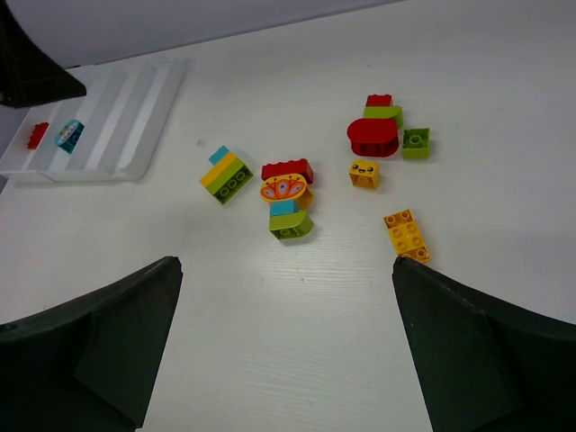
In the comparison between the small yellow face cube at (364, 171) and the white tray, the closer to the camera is the small yellow face cube.
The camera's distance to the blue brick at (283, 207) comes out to 437 mm.
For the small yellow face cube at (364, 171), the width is 36 mm.
